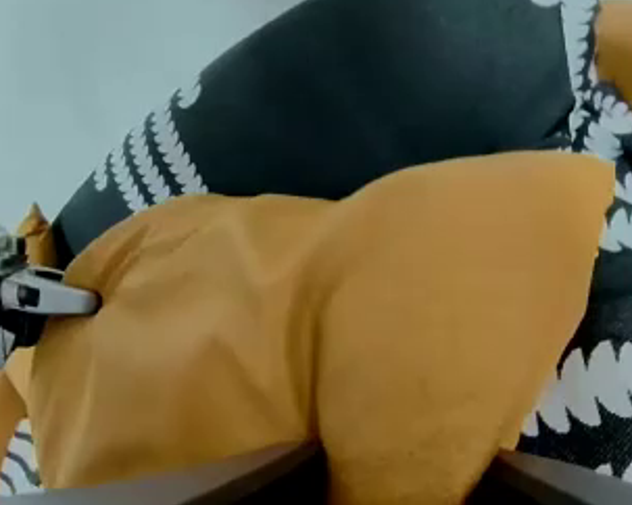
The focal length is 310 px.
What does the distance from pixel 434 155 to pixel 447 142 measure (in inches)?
0.81

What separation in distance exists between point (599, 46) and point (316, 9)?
0.309 metres

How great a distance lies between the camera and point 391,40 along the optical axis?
318 millimetres

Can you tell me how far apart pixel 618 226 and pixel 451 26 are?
0.268m

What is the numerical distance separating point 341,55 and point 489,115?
18.2 cm

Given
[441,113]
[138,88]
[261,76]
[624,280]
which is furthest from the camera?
[138,88]

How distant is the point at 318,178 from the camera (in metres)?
0.410

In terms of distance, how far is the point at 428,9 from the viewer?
11.42 inches

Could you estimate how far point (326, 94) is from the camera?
0.367m

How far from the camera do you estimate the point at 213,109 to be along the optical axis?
42.3 cm

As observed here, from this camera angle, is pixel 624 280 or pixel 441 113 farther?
pixel 441 113

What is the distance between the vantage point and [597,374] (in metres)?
0.109

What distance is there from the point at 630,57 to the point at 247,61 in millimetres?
412

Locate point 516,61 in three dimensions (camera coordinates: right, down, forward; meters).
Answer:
(0.199, -0.215, 0.272)

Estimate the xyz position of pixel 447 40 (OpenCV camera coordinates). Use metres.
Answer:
(0.127, -0.235, 0.294)

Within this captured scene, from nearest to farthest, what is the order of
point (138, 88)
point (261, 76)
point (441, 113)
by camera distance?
point (441, 113) < point (261, 76) < point (138, 88)

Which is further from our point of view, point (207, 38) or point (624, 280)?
point (207, 38)

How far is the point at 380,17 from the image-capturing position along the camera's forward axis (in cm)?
31.3

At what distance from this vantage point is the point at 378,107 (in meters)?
0.351

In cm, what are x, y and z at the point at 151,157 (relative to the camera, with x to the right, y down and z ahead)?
(-25.7, -14.8, 48.5)

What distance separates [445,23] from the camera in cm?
28.8

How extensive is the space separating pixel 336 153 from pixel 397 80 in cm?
11.1
